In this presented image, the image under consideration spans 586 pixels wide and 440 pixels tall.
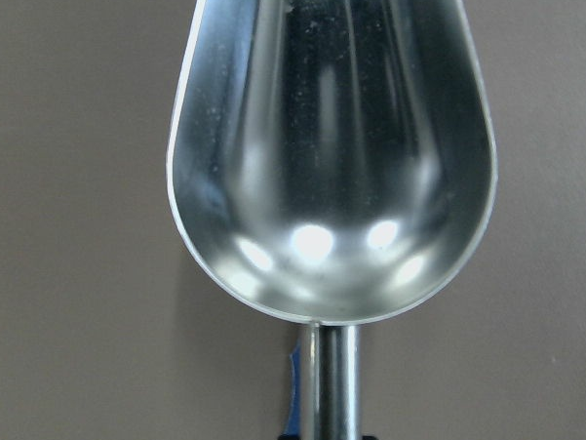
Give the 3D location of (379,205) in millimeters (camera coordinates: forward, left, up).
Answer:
(152, -29, 5)

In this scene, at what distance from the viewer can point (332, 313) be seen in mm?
130

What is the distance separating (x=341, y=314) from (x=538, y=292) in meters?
0.14

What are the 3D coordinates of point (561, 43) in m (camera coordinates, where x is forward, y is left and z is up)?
(0.219, -0.130, 0.086)

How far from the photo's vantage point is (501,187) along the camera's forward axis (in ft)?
0.72

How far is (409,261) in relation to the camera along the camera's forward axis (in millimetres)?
145

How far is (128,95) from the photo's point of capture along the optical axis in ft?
0.74

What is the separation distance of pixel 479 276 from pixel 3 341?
0.24 m

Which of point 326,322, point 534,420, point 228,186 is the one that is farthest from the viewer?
point 534,420

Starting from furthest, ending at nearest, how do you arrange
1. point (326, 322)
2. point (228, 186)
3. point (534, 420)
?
1. point (534, 420)
2. point (228, 186)
3. point (326, 322)

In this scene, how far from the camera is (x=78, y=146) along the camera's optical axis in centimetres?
22.5

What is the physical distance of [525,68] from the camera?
21.9cm

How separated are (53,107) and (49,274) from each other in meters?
0.08

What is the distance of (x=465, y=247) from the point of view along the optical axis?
144mm

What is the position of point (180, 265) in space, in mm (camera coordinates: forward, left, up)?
(223, 56, -23)

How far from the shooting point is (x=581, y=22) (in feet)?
0.72

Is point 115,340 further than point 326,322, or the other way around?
point 115,340

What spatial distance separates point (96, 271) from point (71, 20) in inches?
5.01

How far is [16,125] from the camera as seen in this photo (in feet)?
0.74

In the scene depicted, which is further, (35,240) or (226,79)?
(35,240)

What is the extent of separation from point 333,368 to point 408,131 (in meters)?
0.09

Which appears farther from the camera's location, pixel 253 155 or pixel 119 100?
pixel 119 100

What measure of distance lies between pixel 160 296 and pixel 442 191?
0.472 ft
